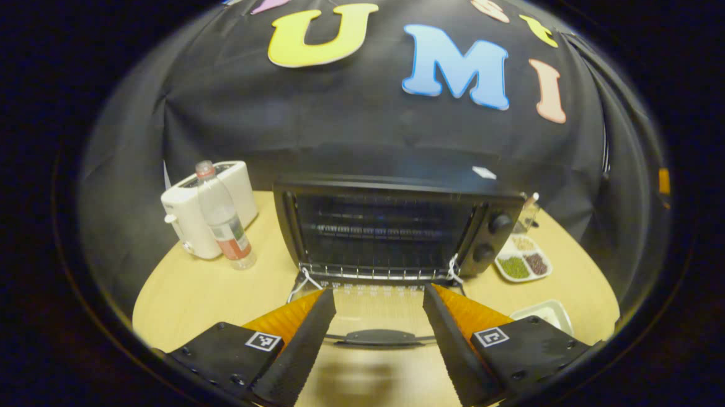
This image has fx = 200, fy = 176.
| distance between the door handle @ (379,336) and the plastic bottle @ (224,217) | 31.7 cm |
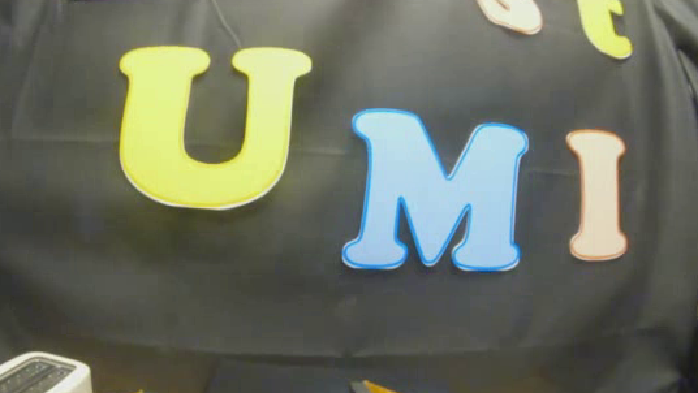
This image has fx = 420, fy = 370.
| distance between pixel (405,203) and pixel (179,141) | 42.2 cm |
